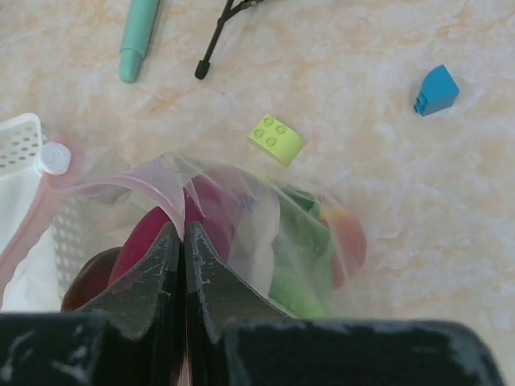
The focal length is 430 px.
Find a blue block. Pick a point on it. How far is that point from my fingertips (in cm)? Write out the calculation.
Where the fingertips would meet: at (183, 229), depth: about 14.9 cm
Blue block: at (437, 94), depth: about 39.7 cm
Forward = object depth - fingertip depth = 39.7 - 14.9 = 24.8 cm
Right of the fingertips: about 22.8 cm
Down from the fingertips: about -9.0 cm
Straight-line distance = sqrt(forward^2 + right^2 + down^2) = sqrt(24.8^2 + 22.8^2 + (-9.0)^2) = 34.9 cm
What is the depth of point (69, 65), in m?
0.580
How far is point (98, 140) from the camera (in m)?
0.526
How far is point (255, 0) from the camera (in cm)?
50.6
